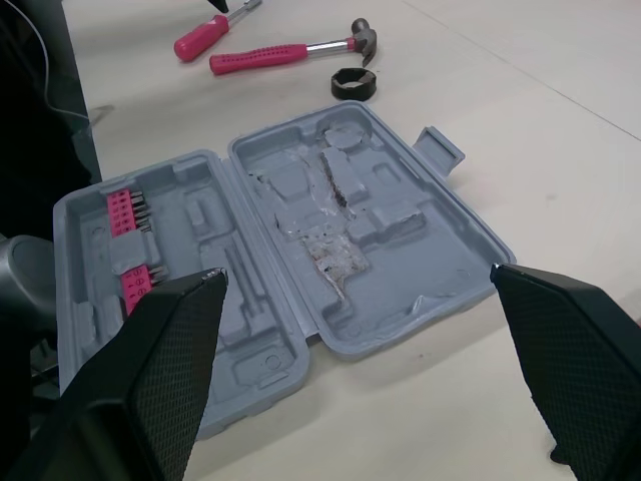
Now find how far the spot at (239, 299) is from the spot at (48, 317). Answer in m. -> 0.213 meters
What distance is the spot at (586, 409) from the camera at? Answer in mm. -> 68 millimeters
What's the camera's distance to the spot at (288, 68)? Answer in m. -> 0.414 meters
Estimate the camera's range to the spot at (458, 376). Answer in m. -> 0.201 meters
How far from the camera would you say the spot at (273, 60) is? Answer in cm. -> 41.7 centimeters
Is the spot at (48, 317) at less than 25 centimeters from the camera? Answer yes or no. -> no
